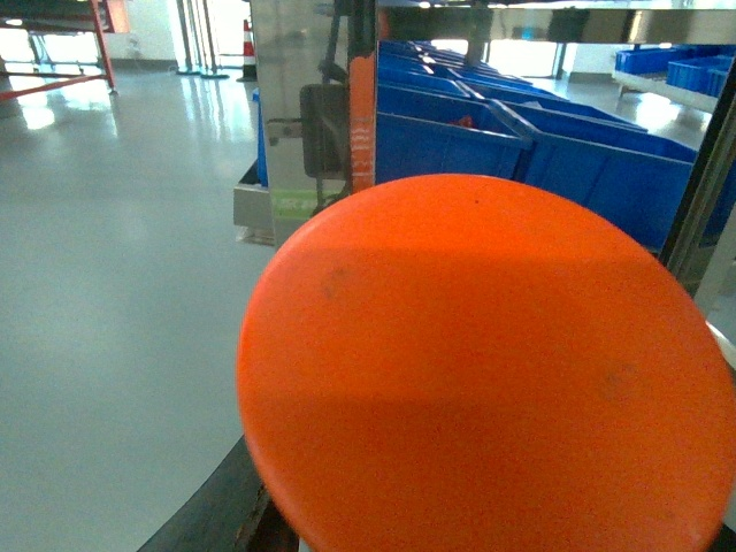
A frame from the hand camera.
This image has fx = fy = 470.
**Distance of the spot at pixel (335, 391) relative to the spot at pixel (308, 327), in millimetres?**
11 mm

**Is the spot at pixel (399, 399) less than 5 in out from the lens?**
Yes

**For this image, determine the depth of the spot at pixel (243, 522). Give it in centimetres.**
6.4 cm

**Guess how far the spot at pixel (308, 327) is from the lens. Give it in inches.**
2.7 in

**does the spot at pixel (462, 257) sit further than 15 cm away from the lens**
No

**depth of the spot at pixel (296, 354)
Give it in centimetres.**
6.8 cm

